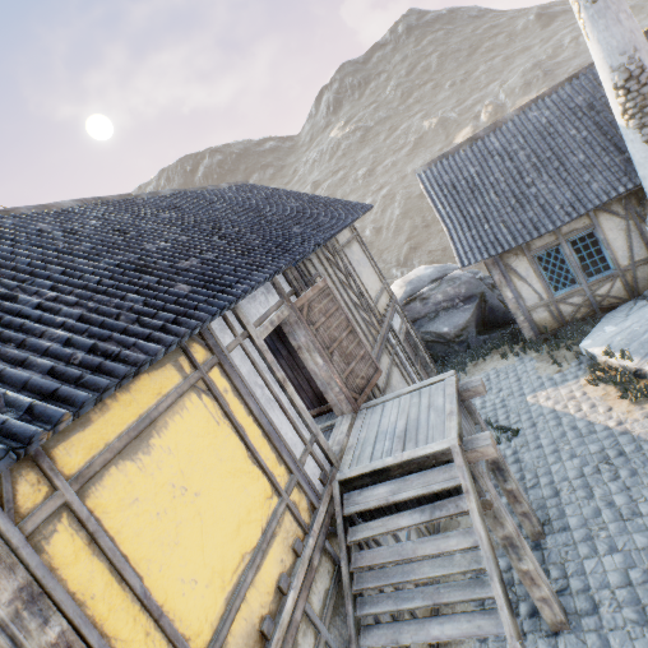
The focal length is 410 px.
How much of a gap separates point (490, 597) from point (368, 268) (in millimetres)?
8825

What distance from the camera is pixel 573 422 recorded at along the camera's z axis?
28.5ft

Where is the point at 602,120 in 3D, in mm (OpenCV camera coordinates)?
(7273, -5338, 10387)

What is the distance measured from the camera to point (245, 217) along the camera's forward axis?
8801 mm

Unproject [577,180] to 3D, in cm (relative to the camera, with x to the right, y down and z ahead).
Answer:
(655, -375, 1042)

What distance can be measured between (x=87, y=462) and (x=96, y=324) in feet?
3.83

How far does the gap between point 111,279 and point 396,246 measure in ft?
137

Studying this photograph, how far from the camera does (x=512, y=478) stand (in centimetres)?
666

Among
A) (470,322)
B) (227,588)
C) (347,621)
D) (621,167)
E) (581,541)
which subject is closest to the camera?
(227,588)

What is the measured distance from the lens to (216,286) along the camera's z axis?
4.75m

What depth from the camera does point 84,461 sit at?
3.20m

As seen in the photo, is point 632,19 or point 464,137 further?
point 464,137

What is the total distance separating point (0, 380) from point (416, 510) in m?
4.35

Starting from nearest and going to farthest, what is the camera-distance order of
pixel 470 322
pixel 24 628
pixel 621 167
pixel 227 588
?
pixel 24 628, pixel 227 588, pixel 621 167, pixel 470 322

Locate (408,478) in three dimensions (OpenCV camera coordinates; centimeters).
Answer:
(104, 189, 522)

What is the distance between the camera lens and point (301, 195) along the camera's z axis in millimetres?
13003

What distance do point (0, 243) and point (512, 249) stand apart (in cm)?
1129

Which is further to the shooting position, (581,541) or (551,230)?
(551,230)

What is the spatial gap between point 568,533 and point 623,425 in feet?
8.42

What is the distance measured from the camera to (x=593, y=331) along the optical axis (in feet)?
34.9

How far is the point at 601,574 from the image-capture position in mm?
6020

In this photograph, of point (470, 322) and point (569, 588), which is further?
point (470, 322)

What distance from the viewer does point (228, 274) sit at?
5249 millimetres
